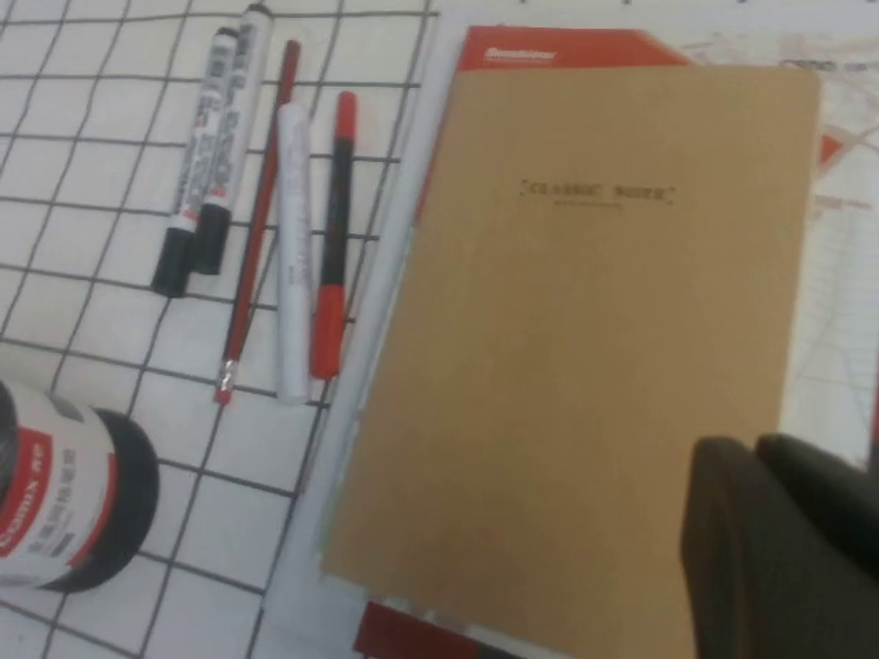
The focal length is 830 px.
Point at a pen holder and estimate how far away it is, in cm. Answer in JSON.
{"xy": [62, 501], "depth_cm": 30.8}
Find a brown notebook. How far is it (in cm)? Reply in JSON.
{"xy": [591, 345], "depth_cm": 30.2}
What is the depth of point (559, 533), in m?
0.283
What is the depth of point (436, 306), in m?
0.331
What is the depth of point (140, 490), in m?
0.350
